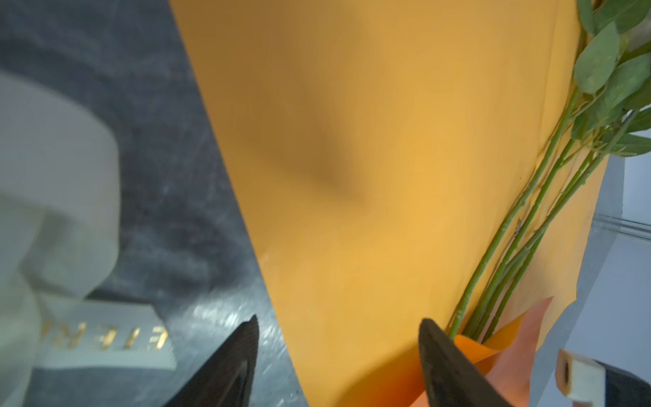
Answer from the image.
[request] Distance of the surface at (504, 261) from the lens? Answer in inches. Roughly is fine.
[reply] roughly 10 inches
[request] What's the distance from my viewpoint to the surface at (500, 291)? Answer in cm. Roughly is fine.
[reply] roughly 26 centimeters
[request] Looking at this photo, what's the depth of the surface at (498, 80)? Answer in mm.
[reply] roughly 174 millimeters
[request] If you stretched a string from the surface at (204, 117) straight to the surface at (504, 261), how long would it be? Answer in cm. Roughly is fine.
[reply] roughly 30 centimeters
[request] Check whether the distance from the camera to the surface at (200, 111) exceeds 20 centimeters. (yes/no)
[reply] no
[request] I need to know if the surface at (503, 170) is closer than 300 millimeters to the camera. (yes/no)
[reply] yes
